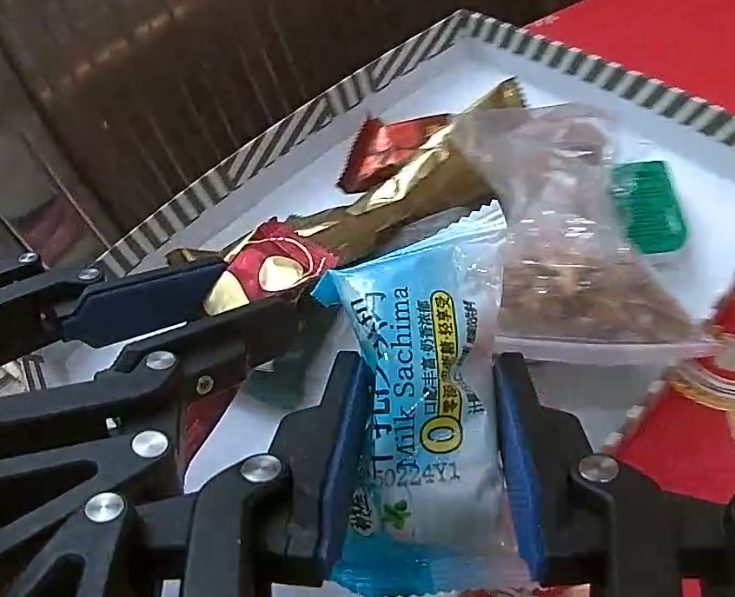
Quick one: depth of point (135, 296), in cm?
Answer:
14.9
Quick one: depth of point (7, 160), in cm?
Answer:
40.6
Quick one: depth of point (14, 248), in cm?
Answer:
46.1
